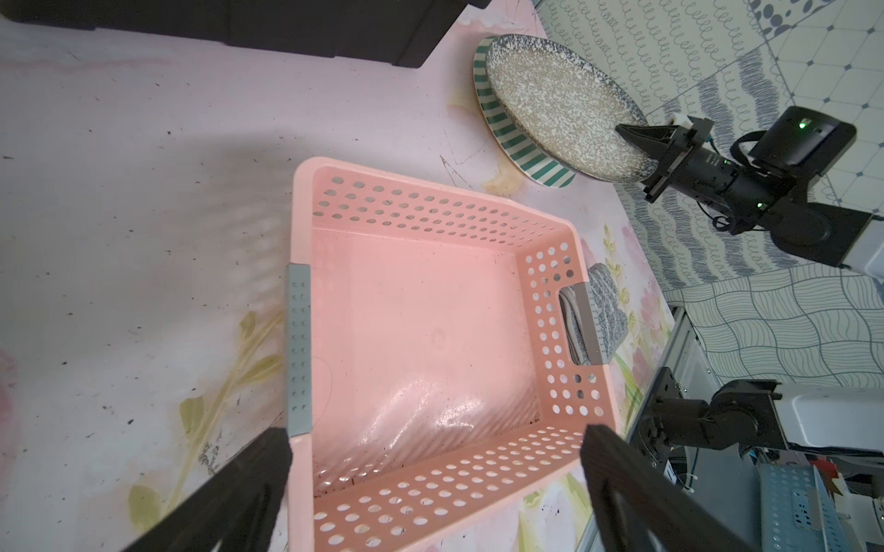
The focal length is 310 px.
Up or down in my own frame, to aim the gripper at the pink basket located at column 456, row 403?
It's down in the gripper's frame.
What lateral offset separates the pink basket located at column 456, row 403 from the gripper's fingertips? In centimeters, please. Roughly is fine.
Close to 2cm to the right.
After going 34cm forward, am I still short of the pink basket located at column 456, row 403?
No
